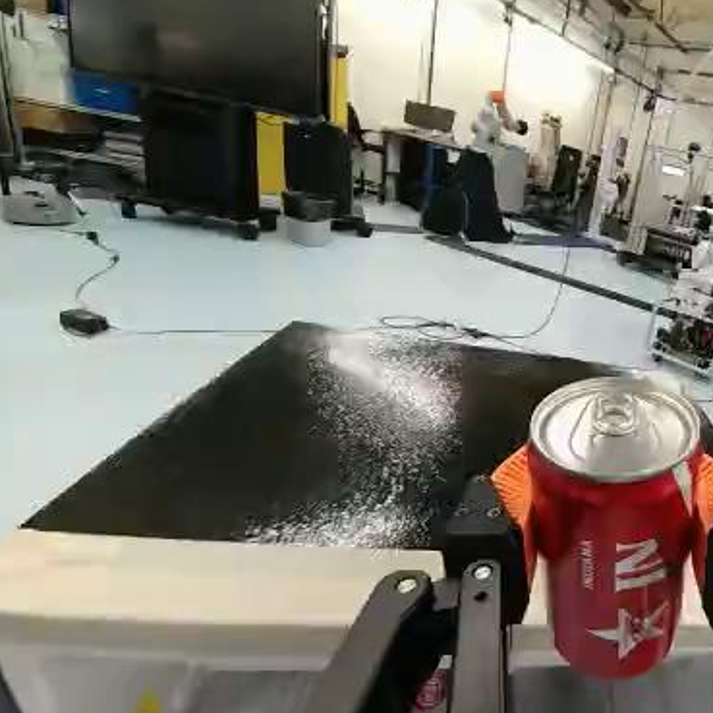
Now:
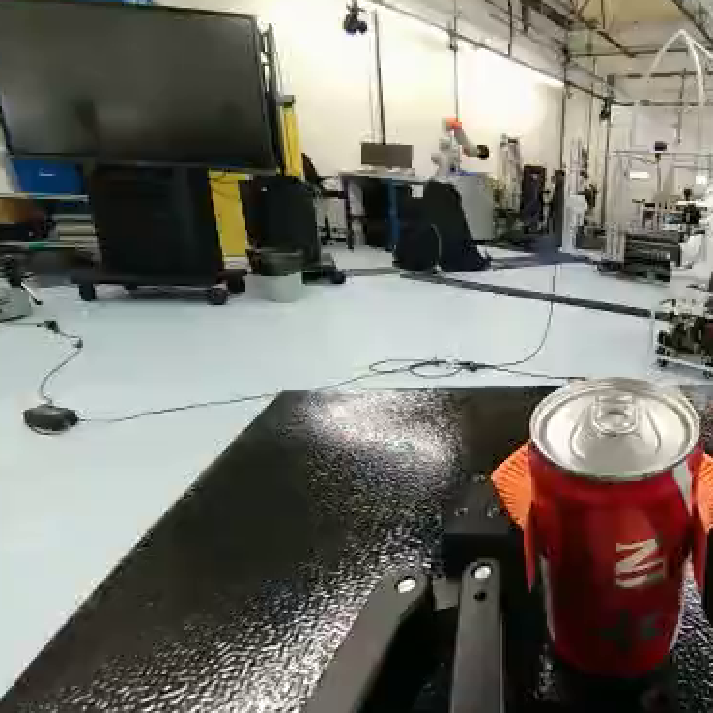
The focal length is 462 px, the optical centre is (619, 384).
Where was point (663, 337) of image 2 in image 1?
[662, 333]
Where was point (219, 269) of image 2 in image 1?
[254, 206]
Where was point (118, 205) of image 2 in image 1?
[166, 131]
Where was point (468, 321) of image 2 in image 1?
[481, 290]
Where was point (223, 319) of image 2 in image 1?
[251, 254]
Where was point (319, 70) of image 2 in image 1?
[375, 26]
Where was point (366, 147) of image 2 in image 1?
[410, 107]
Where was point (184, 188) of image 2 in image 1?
[231, 123]
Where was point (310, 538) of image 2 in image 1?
[296, 415]
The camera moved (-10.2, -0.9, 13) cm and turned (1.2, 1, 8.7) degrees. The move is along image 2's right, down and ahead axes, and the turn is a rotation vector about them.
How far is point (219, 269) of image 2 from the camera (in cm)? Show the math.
Match in image 1: (254, 206)
Lens distortion: small
With the camera's turn undone = (254, 206) rotated by (-1.2, -1, -8.7) degrees = (221, 273)
Disparity in y = 273 - 269 = 4 px, too small to triangulate
Depth: about 337.3 cm
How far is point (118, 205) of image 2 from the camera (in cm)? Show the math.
Match in image 1: (166, 131)
Lens distortion: too large to triangulate
Depth: about 298.7 cm
